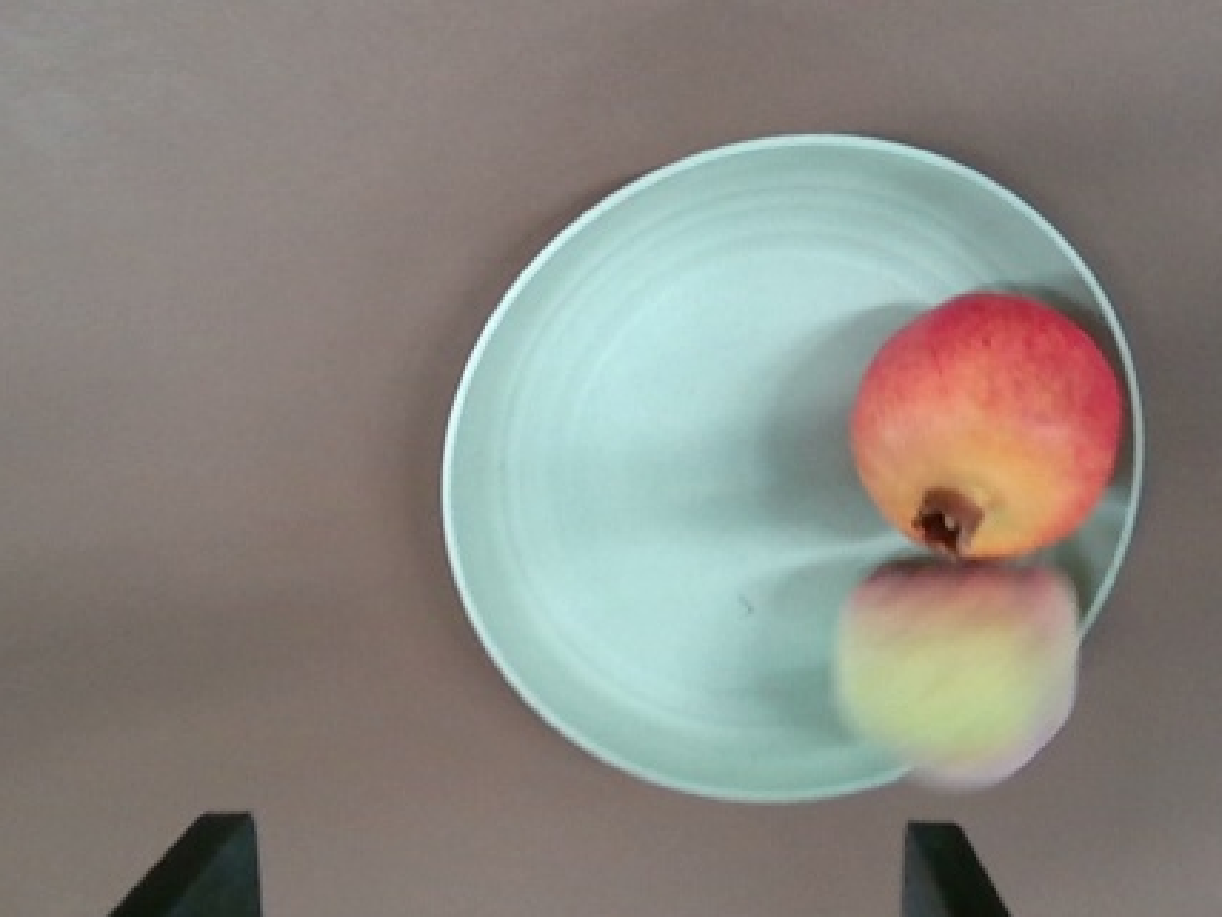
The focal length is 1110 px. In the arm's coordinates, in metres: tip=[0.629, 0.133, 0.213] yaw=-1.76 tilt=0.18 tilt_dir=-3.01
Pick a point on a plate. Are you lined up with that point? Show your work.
Plate: pixel (660, 518)
Where the gripper would land: (587, 447)
Error right in the picture ≈ 0.024 m
Error up in the picture ≈ -0.027 m
Picture right, in the arm's axes = (cos(yaw), sin(yaw)) = (cos(-1.76), sin(-1.76)) = (-0.188, -0.982)
Picture up, in the arm's axes = (-sin(yaw), cos(yaw)) = (0.982, -0.188)
Move = error right · picture right + error up · picture up = 0.024 · (-0.188, -0.982) + (-0.027) · (0.982, -0.188) = (-0.031, -0.018) m
Target = tip + move = (0.629, 0.133) + (-0.031, -0.018) = (0.598, 0.115) m
Distance to move = √((-0.031)² + (-0.018)²) = 0.036 m
Lined up (within 0.02 m)? 0.036 ≥ 0.02, so no
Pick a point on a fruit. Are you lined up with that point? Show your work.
Fruit: pixel (989, 409)
Where the gripper would land: (587, 447)
Error right in the picture ≈ 0.109 m
Error up in the picture ≈ 0.027 m
Picture right, in the arm's axes = (cos(yaw), sin(yaw)) = (cos(-1.76), sin(-1.76)) = (-0.188, -0.982)
Picture up, in the arm's axes = (-sin(yaw), cos(yaw)) = (0.982, -0.188)
Move = error right · picture right + error up · picture up = 0.109 · (-0.188, -0.982) + 0.027 · (0.982, -0.188) = (0.006, -0.112) m
Target = tip + move = (0.629, 0.133) + (0.006, -0.112) = (0.635, 0.021) m
Distance to move = √(0.006² + (-0.112)²) = 0.112 m
Lined up (within 0.02 m)? 0.112 ≥ 0.02, so no
